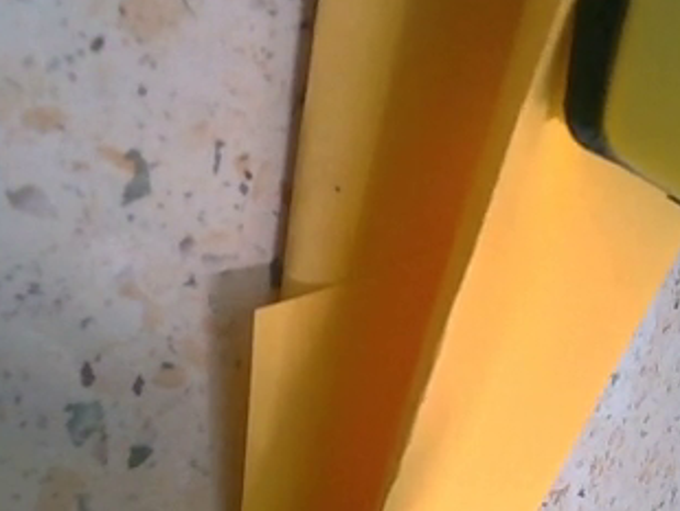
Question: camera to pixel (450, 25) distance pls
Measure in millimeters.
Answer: ~74 mm

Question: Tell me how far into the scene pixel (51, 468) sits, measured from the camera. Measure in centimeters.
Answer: ~6.0 cm

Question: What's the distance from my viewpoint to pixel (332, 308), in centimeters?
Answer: ~7.5 cm

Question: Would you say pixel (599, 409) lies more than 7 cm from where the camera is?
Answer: yep

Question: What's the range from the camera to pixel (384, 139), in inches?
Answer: ~2.9 in

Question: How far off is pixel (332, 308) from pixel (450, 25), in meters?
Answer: ~0.026 m

